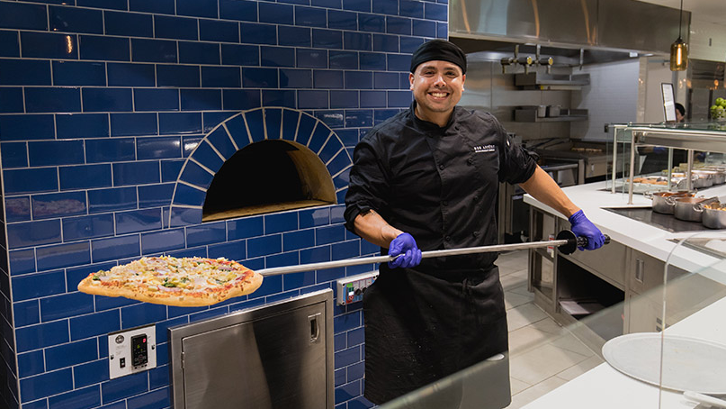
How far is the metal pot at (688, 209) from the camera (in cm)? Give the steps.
Opposite edges: (673, 209), (702, 209)
Real span ≈ 17.7 cm
Span in pixels = 702 - 673 = 29 px
Focal length ≈ 580 px
Distance = focal length · real span / span in pixels = 580 · 17.7 / 29 = 354.0 cm
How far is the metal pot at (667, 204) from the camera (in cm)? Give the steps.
Opposite edges: (652, 194), (693, 194)
Real span ≈ 26.7 cm
Span in pixels = 693 - 652 = 41 px
Distance = focal length · real span / span in pixels = 580 · 26.7 / 41 = 377.7 cm
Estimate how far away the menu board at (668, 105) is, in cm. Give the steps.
Opposite edges: (666, 82), (670, 122)
Real span ≈ 35.3 cm
Span in pixels = √((670 - 666)² + (122 - 82)²) = 40 px
Distance = focal length · real span / span in pixels = 580 · 35.3 / 40 = 511.9 cm
